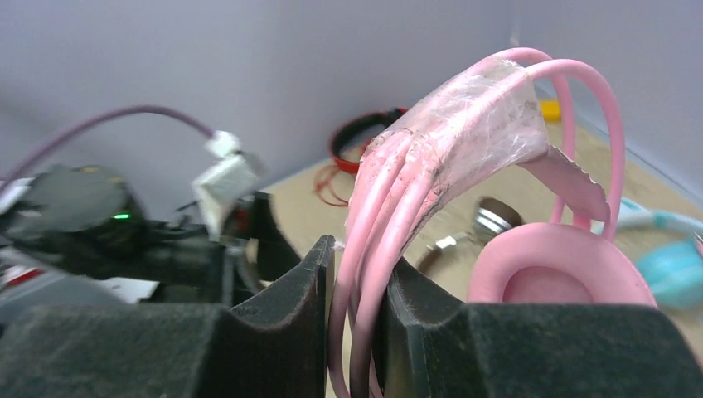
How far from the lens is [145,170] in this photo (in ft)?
2.24

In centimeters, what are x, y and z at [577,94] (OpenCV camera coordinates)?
(42.4, -21.3, 69.0)

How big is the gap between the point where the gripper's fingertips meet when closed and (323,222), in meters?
0.53

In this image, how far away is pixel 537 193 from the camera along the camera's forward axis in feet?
2.01

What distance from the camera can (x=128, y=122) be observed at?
0.61m

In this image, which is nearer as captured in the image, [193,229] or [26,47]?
[193,229]

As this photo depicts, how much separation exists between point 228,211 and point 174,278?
0.08 metres

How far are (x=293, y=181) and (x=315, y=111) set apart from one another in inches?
5.97

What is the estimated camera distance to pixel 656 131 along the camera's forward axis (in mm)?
572

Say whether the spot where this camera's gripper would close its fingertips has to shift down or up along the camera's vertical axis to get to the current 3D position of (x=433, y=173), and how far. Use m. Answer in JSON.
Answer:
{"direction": "up", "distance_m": 0.024}

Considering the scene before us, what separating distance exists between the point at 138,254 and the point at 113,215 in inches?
2.49

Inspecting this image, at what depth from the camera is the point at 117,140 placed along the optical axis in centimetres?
62.2

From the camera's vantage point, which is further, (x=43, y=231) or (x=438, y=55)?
(x=438, y=55)

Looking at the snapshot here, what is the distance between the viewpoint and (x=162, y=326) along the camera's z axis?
3.3 cm

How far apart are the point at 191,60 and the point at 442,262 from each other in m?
0.52

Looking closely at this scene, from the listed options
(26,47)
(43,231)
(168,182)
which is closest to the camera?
(43,231)

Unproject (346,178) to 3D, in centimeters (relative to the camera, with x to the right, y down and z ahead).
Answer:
(-2.3, -5.4, 73.2)

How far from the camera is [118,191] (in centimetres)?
25.8

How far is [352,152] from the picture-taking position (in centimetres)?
77.6

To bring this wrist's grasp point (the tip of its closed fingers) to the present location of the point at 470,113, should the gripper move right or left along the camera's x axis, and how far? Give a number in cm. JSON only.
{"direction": "right", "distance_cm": 3.4}

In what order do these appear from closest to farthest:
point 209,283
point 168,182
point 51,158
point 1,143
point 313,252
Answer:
point 313,252, point 209,283, point 1,143, point 51,158, point 168,182

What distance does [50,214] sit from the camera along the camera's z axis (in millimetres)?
244

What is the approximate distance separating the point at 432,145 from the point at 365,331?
5.3cm

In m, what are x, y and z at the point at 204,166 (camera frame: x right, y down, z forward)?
(-0.312, -0.079, 0.727)

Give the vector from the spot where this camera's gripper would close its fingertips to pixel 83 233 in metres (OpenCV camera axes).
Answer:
(-0.188, 0.004, 0.096)

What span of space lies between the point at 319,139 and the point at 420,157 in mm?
713

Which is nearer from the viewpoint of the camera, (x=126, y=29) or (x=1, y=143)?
(x=126, y=29)
